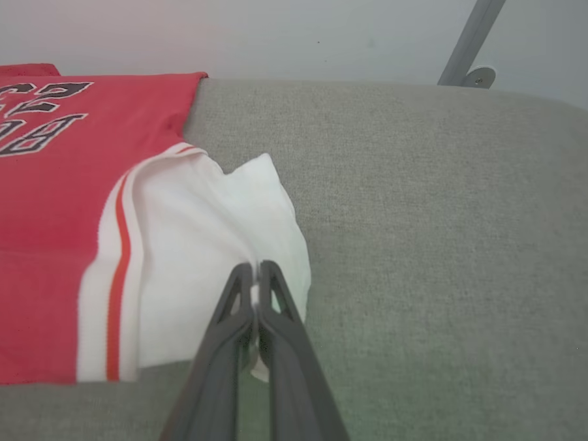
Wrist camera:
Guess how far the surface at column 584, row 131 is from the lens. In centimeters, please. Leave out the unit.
29.7
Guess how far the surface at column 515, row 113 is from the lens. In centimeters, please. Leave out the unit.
29.4
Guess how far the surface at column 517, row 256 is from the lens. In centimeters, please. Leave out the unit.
20.6
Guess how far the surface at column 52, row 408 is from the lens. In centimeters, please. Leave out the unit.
13.0
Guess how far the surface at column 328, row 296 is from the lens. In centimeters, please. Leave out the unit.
17.3
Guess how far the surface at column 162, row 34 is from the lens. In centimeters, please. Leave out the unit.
36.1
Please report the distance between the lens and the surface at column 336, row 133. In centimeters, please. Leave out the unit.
24.8
